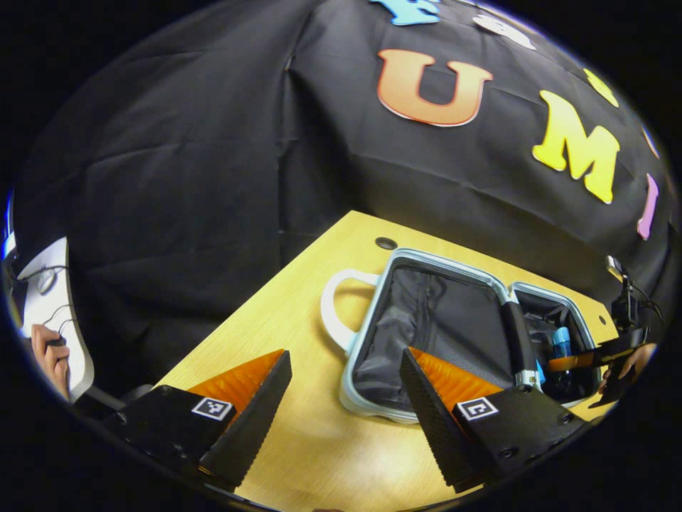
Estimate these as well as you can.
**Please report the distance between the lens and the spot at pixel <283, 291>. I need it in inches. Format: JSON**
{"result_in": 12.3}

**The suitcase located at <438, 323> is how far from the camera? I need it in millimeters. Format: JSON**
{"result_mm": 255}

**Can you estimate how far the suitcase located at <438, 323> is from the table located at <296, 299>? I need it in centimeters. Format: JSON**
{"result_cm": 19.2}

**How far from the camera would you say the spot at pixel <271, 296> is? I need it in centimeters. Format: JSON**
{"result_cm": 29.7}

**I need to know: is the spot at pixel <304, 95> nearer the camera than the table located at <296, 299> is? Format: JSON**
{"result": false}

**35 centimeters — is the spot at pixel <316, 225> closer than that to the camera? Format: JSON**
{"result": false}

